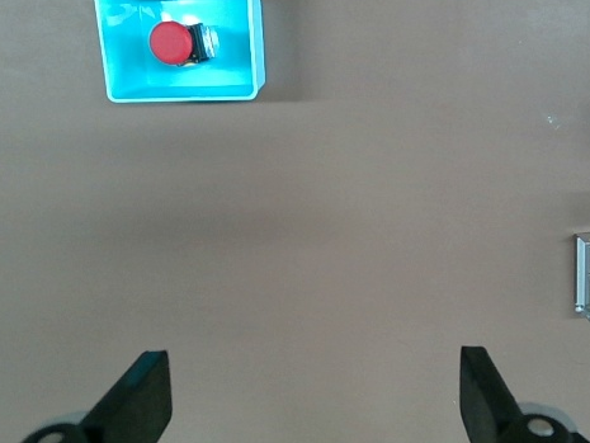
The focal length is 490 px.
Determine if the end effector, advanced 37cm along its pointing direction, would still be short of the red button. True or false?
False.
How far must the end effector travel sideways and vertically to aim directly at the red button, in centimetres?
Left: 14.9cm / up: 15.5cm.
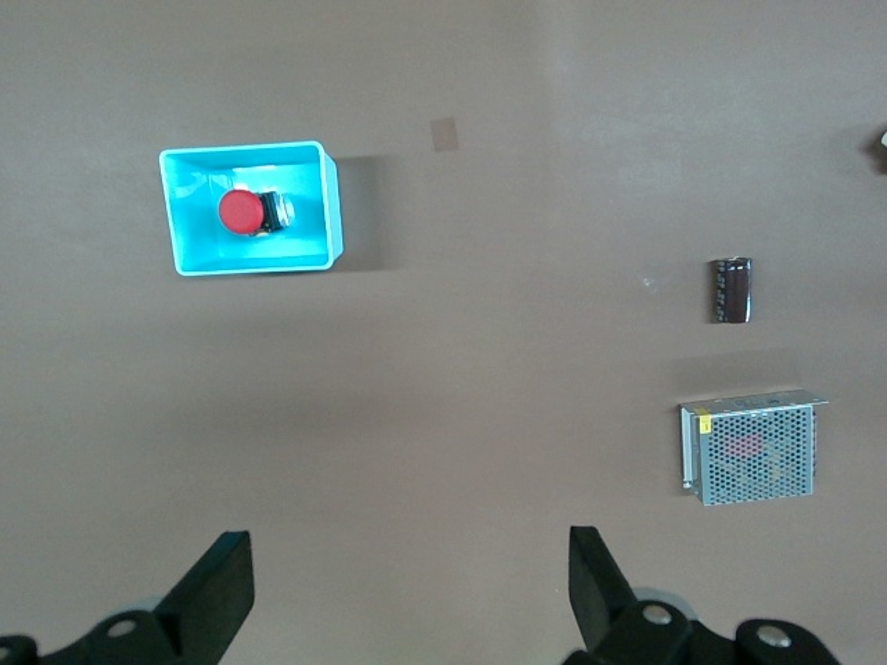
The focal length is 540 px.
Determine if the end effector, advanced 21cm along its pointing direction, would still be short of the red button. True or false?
True.
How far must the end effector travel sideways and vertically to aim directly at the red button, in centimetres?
Left: 16.6cm / up: 14.2cm.
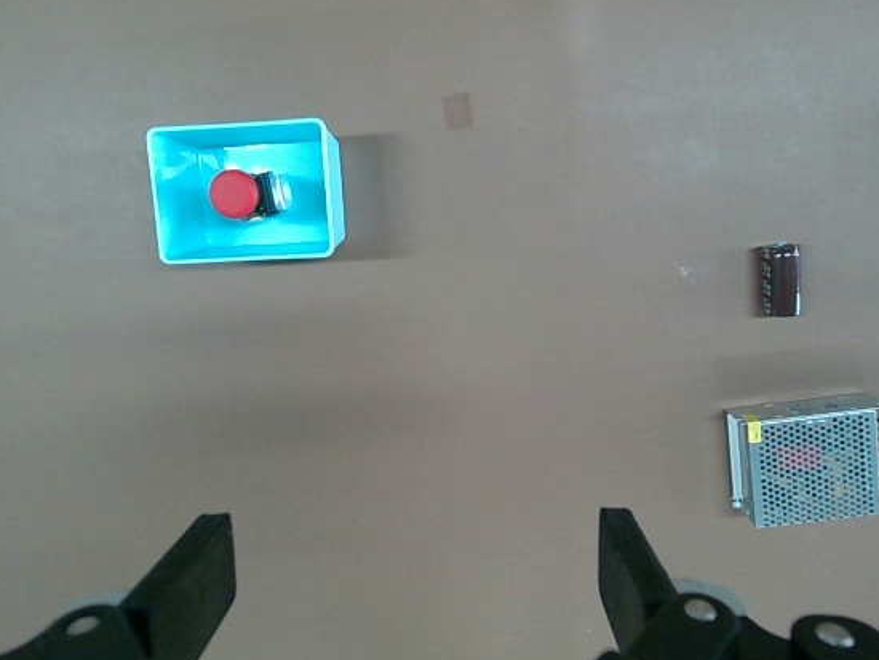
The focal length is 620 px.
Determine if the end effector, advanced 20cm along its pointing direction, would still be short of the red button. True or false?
True.
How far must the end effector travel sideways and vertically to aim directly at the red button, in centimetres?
Left: 16.3cm / up: 11.3cm.
